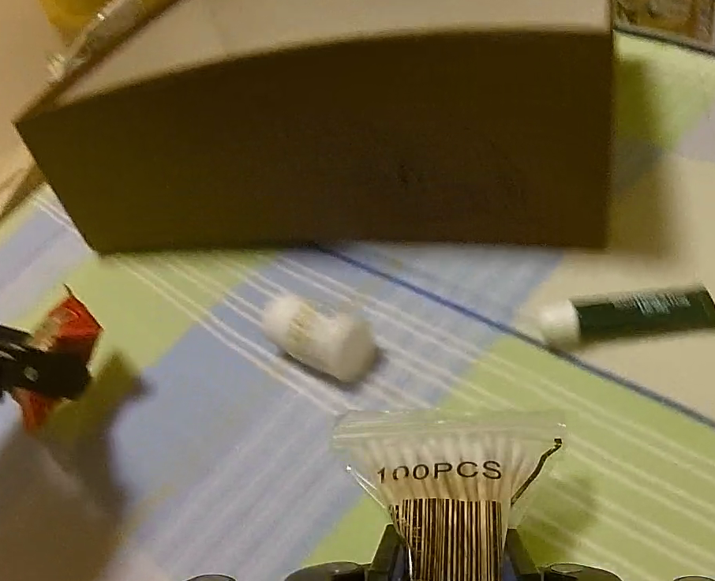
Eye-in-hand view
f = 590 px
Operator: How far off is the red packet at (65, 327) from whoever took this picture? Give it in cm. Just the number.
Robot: 25.9
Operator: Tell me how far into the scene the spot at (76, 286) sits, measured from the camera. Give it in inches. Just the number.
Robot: 14.8
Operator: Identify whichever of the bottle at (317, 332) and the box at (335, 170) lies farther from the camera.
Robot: box
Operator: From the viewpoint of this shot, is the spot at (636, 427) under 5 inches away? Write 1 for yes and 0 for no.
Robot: 0
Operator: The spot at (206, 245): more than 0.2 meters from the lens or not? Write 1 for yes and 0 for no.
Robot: 1
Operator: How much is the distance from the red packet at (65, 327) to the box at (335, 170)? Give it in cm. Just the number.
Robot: 15.0
